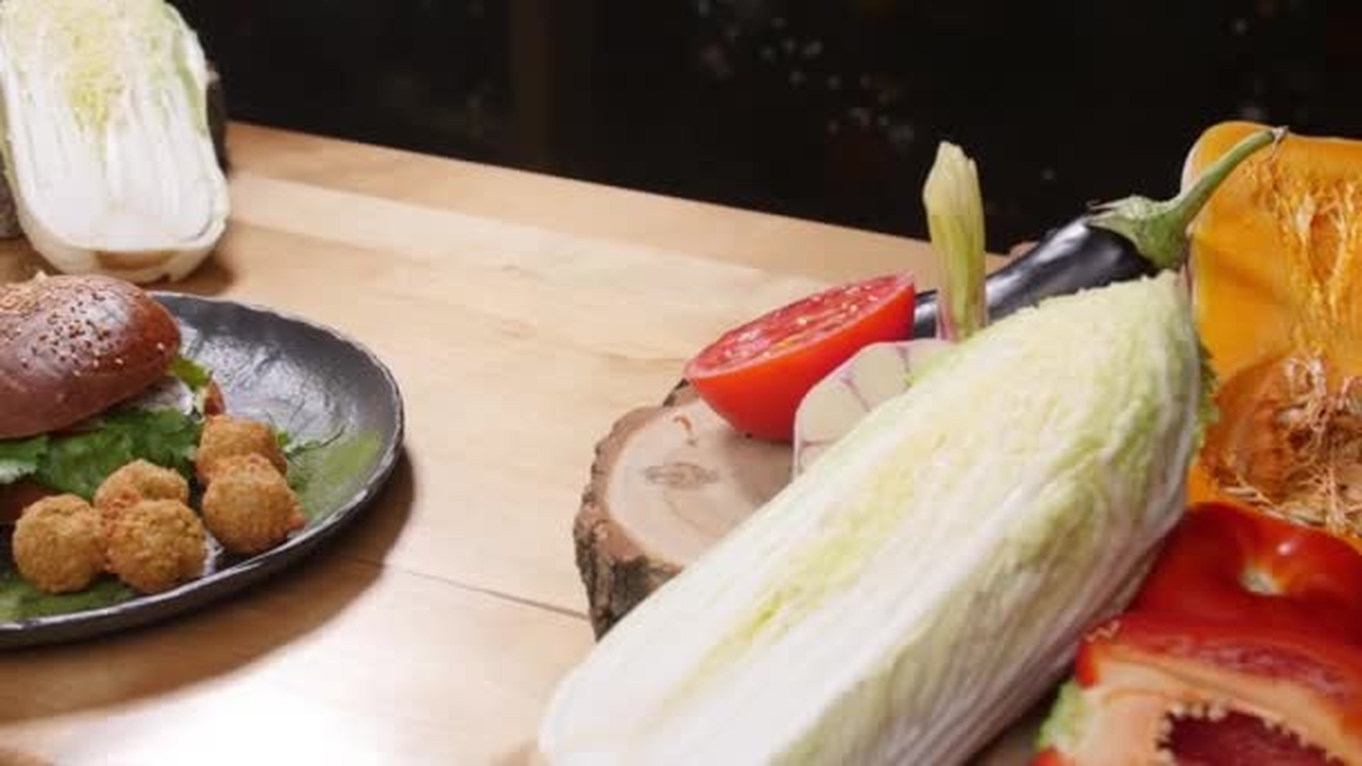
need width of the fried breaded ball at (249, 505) 3.4 centimetres
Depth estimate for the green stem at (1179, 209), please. 87.2 centimetres
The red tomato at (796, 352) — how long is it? 7.9 centimetres
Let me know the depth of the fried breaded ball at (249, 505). 87.5 centimetres
